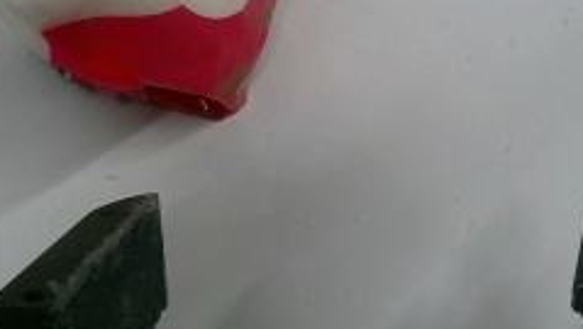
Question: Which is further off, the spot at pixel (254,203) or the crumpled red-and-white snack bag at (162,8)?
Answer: spot at pixel (254,203)

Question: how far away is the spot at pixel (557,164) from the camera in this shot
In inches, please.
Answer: 5.7

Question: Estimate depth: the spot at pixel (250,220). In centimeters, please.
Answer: 13.4

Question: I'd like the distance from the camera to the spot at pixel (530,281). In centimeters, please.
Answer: 12.6

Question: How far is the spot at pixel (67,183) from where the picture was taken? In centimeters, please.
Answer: 13.8

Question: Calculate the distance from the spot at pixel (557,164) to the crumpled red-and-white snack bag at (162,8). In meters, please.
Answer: 0.112

